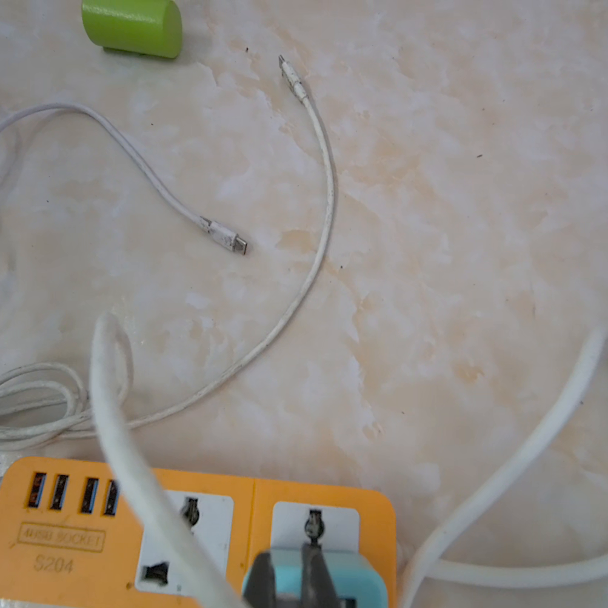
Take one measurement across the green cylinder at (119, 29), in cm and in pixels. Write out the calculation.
Actual size ~ 6.2 cm
Opposite edges: (85, 29), (181, 29)
Size in the image = 181 - 85 = 96 px
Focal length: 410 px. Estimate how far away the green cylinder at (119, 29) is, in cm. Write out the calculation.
Distance = focal length * actual size / size in the image = 410 * 6.2 / 96 = 26.5 cm
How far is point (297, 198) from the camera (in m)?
0.24
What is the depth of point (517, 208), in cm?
23.7
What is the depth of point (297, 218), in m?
0.24
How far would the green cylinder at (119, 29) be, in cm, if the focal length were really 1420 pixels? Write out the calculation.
Distance = focal length * actual size / size in the image = 1420 * 6.2 / 96 = 91.7 cm
